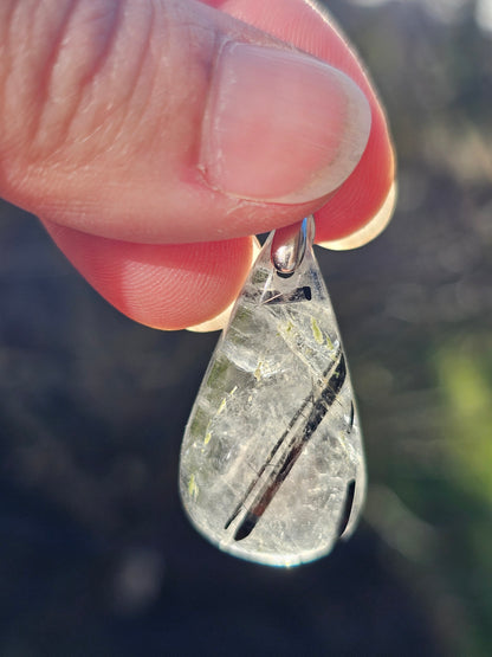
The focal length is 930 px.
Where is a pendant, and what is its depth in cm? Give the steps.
Position in the image: (277, 419)
Opposite edges: (267, 564), (289, 227)
Apparent size = √((289 − 267)² + (564 − 227)²) = 338 px
True size ≈ 2.9 cm
Depth = focal length × true size / apparent size = 930 × 2.9 / 338 = 8.0 cm
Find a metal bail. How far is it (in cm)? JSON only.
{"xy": [291, 245], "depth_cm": 8.0}
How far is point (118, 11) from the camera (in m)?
0.070
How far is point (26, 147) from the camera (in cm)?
7.2
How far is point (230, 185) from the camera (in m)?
0.073
